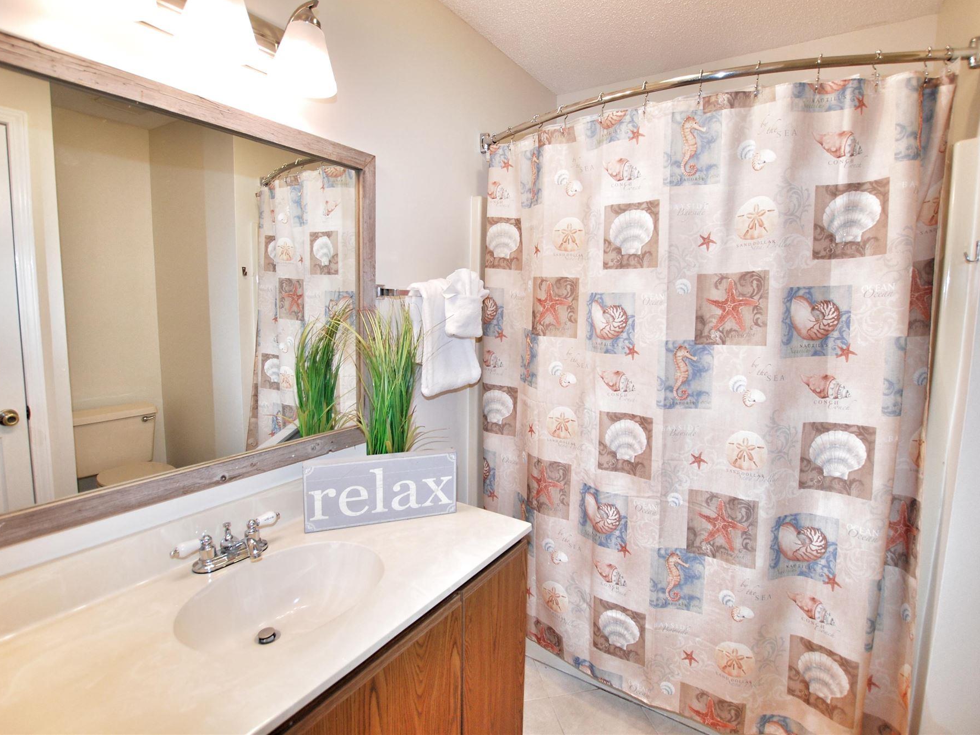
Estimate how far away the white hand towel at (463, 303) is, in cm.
164.5
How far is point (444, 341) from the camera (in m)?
1.612
